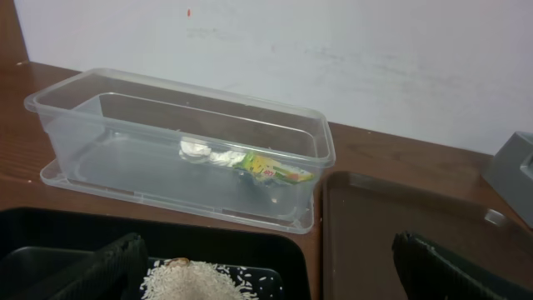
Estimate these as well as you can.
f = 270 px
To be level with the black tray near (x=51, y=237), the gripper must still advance 11 cm.
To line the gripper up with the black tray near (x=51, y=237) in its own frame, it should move 20 cm to the left and 11 cm down.
